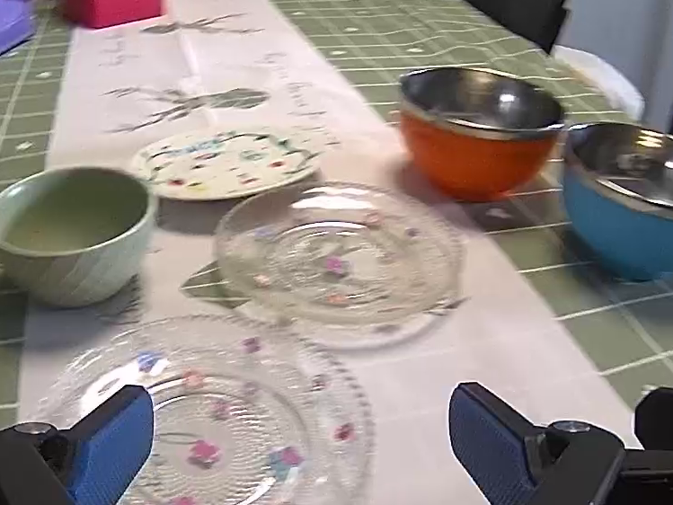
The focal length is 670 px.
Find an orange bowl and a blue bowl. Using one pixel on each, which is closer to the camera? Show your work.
Orange bowl: pixel (478, 129), depth ~ 43.3 cm
Blue bowl: pixel (628, 218), depth ~ 36.8 cm
Compare the depths: 36.8 < 43.3
Closer: blue bowl
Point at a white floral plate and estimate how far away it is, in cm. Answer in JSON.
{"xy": [234, 162], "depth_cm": 51.4}
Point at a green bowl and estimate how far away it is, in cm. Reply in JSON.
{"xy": [59, 218], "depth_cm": 40.0}
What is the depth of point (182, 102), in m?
0.633
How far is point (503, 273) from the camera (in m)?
0.412
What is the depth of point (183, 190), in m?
0.467
